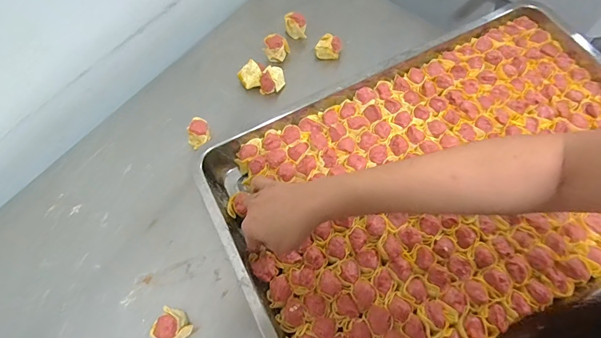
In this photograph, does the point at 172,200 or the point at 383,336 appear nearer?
the point at 383,336

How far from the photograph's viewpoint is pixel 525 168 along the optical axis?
301 millimetres

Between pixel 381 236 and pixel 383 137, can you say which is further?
pixel 383 137

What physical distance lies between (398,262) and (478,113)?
9.65 inches

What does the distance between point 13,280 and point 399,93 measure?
56.7 centimetres

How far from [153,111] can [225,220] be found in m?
0.224

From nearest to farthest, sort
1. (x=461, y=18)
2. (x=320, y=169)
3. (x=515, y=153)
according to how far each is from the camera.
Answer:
(x=515, y=153) → (x=320, y=169) → (x=461, y=18)

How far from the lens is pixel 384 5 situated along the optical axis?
0.661 m

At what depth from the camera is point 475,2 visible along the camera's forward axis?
0.780m

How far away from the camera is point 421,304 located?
0.424 meters

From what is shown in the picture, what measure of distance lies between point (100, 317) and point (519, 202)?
473 mm

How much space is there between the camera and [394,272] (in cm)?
44.2

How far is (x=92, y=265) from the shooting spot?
0.480 m

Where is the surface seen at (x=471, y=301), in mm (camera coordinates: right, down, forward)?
(192, 149, 426)

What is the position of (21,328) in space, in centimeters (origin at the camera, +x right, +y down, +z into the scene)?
(-33.6, 19.2, 45.7)

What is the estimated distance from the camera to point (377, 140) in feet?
1.694

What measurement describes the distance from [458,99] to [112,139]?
502mm

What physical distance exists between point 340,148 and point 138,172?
0.290 m

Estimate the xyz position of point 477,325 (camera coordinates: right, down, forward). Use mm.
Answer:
(194, 171, 415)

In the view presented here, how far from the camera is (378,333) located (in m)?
0.413

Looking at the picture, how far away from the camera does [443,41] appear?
575mm

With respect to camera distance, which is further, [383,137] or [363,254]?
[383,137]

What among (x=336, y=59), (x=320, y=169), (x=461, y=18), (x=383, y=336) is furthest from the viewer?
(x=461, y=18)
